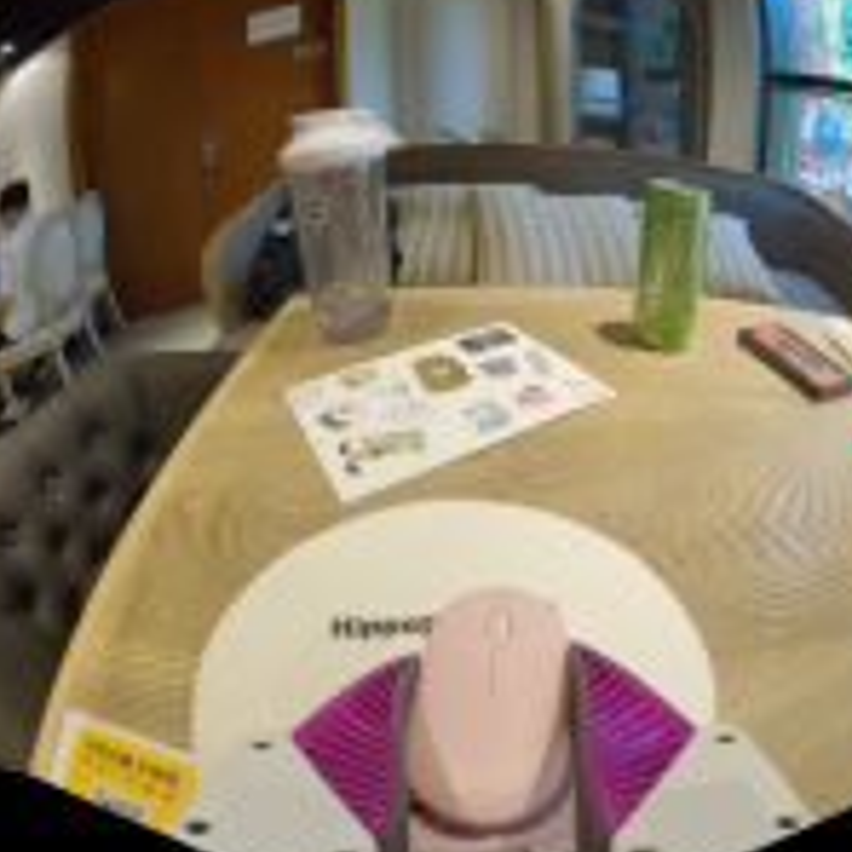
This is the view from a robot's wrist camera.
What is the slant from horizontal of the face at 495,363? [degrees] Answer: 1
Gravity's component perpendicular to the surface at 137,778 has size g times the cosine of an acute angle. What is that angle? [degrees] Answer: 2
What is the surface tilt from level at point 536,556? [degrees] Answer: 1
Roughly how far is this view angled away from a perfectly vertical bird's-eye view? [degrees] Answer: 55
